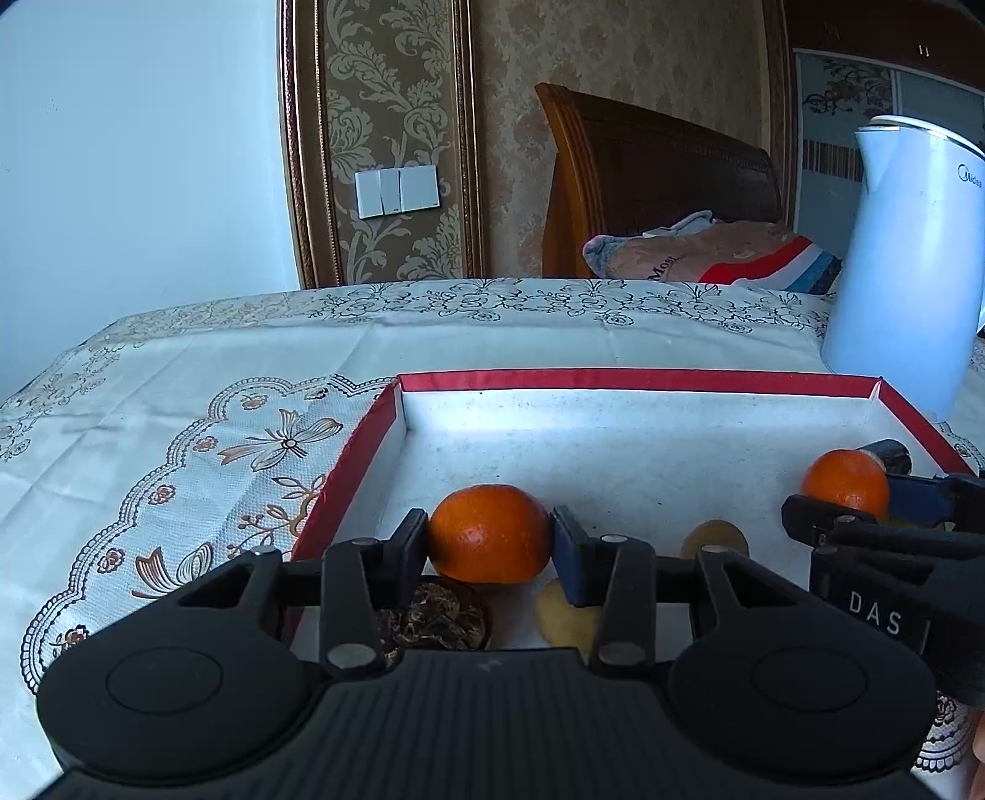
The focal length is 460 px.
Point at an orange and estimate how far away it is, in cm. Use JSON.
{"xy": [490, 532], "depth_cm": 13.2}
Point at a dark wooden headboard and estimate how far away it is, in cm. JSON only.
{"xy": [631, 168], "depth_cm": 111.7}
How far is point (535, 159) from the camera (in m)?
1.037
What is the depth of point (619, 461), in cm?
22.5
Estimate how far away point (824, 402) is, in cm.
23.2
